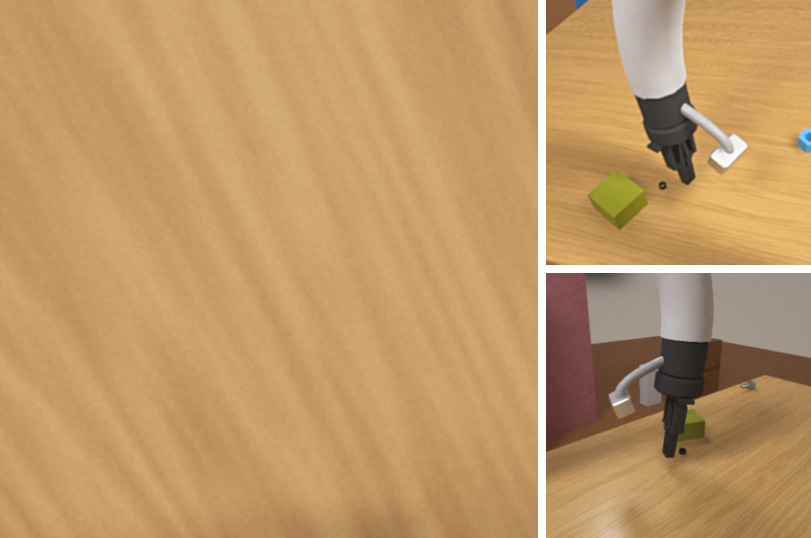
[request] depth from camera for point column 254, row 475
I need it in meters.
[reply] Somewhere near 0.12 metres.
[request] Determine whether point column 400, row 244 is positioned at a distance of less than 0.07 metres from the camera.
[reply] No
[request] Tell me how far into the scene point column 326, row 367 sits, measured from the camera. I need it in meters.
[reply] Roughly 0.12 metres.
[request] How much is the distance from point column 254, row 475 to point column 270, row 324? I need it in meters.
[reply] That's roughly 0.02 metres.
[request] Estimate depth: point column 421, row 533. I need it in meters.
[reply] Maybe 0.12 metres.
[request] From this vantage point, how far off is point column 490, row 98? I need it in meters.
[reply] About 0.11 metres from the camera.
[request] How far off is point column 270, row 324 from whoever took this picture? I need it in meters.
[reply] I'd say 0.12 metres.
